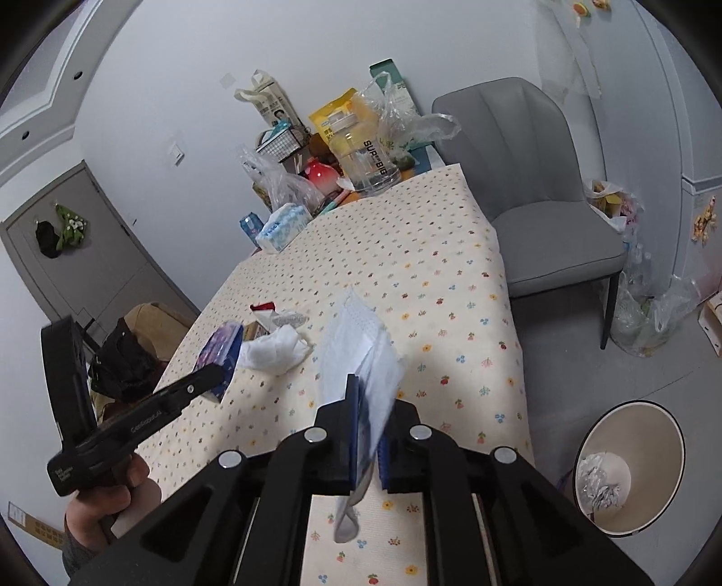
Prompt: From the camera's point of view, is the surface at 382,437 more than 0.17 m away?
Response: no

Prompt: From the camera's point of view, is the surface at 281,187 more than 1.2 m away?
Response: no

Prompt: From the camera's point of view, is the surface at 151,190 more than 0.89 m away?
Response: yes

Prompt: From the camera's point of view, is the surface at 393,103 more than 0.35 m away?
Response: yes

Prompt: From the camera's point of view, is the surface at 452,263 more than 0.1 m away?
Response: yes

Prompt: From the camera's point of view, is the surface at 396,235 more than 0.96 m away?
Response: no

